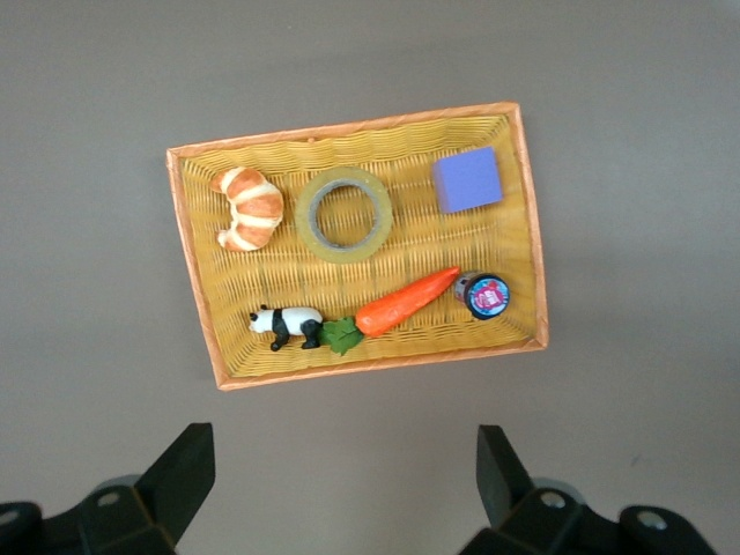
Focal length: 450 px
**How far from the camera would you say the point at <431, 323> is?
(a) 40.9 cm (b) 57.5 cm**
(b) 57.5 cm

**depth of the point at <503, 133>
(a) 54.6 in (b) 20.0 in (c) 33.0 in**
(b) 20.0 in

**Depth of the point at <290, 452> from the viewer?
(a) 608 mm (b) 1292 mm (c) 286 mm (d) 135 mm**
(a) 608 mm

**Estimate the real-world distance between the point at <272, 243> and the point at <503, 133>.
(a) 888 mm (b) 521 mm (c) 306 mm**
(c) 306 mm

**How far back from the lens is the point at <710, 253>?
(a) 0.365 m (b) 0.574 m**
(b) 0.574 m

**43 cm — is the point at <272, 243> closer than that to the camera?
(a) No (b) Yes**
(a) No

